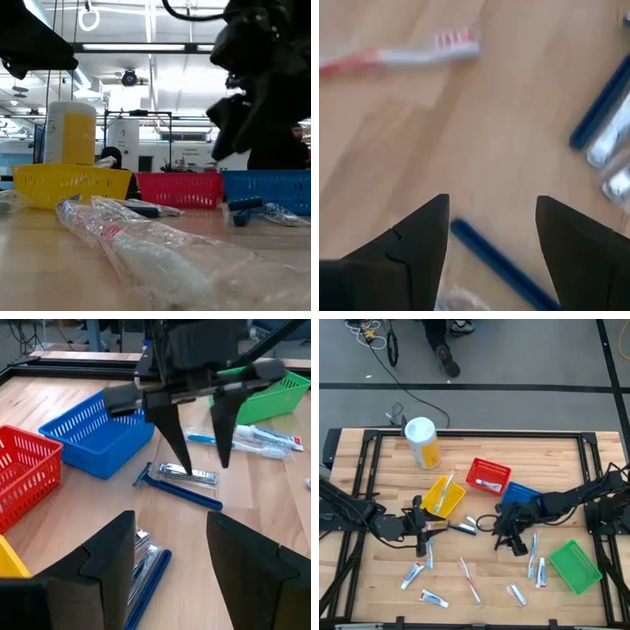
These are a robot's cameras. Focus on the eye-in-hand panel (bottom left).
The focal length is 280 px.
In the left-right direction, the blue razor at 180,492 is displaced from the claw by 31 millimetres to the right.
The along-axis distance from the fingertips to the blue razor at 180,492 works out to 225 millimetres.
